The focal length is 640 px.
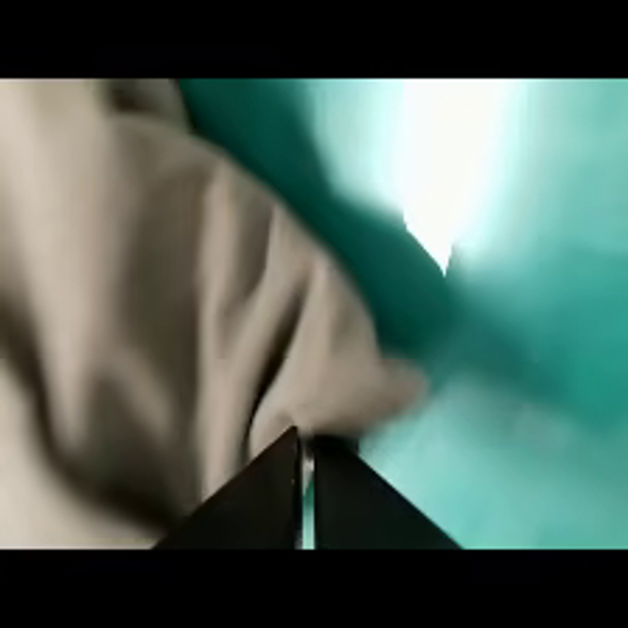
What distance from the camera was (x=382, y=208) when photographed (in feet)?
0.499

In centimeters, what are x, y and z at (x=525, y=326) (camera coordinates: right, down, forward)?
(5.7, -0.5, 14.6)

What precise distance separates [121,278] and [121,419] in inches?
1.52

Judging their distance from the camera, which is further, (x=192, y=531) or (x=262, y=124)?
(x=262, y=124)

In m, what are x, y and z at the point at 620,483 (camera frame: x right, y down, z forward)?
(0.080, 0.031, 0.148)

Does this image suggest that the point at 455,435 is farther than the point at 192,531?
Yes

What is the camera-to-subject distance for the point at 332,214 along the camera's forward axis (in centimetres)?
15.9

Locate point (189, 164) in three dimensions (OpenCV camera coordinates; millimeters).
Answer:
(-20, -43, 151)

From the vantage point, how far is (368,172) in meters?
0.151

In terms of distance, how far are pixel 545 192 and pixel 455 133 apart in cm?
2.3

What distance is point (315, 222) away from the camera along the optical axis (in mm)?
162

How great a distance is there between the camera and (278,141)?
0.522ft

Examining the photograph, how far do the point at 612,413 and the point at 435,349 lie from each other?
0.041 m

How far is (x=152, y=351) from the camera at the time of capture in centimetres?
16.5

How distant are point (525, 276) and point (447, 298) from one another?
0.019 meters

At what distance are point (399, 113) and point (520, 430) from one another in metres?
0.080

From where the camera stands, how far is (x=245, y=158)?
165mm

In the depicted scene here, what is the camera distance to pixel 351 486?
128mm

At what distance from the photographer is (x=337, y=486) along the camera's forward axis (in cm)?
12.9

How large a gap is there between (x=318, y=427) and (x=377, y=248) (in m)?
0.046

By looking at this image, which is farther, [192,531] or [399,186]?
[399,186]
